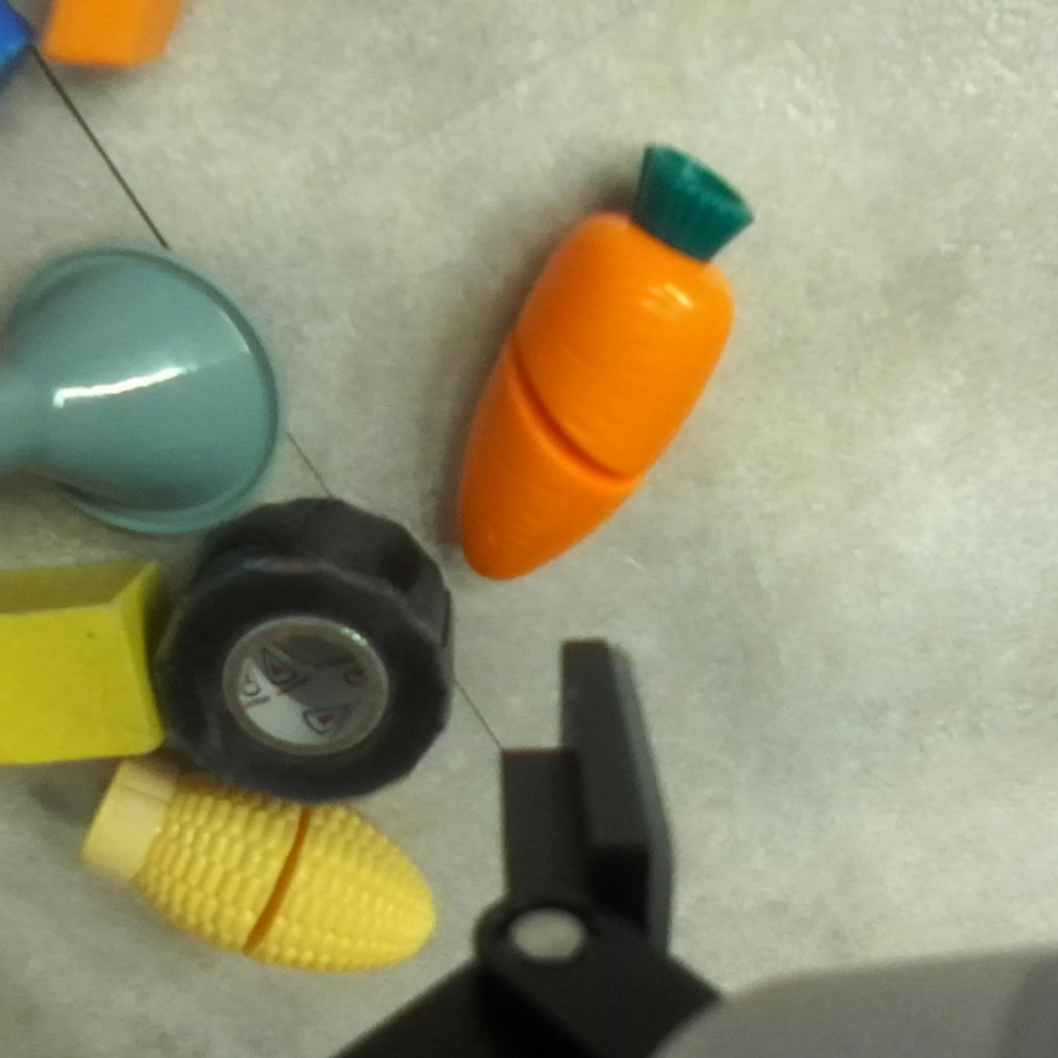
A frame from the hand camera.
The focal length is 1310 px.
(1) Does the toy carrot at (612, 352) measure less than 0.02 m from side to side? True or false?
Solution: False.
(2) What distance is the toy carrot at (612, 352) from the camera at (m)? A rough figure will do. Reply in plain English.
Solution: 0.21 m.
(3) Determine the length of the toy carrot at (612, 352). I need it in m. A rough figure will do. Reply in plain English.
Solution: Approximately 0.08 m.
